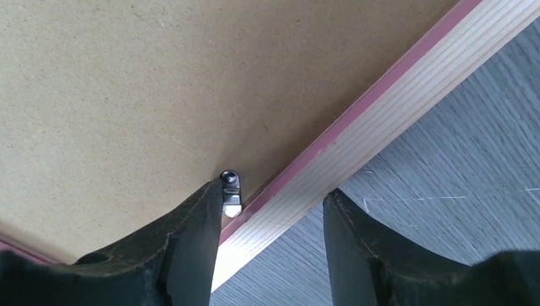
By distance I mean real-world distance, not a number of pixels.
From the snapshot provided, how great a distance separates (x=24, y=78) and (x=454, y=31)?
0.478ft

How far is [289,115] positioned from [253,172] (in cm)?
3.0

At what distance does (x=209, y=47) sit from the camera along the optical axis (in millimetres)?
124

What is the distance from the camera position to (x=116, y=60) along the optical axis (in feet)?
0.42

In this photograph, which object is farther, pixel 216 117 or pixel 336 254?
pixel 216 117

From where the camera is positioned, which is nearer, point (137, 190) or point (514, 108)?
point (514, 108)

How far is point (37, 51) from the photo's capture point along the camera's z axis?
0.418ft

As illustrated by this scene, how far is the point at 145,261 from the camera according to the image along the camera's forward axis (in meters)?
0.07

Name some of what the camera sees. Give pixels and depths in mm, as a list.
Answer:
- small clip (231, 187): 154 mm

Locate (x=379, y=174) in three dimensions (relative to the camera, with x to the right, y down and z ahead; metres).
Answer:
(0.046, 0.009, 0.154)

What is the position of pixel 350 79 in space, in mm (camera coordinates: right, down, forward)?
(28, -26, 128)

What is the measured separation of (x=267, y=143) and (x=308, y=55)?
0.04m

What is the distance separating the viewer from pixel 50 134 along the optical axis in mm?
146

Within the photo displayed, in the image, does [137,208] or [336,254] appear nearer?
[336,254]

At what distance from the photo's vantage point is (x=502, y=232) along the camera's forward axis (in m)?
0.17

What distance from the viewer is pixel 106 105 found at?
138 millimetres

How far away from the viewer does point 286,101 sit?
0.13m

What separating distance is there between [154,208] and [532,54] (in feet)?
0.52
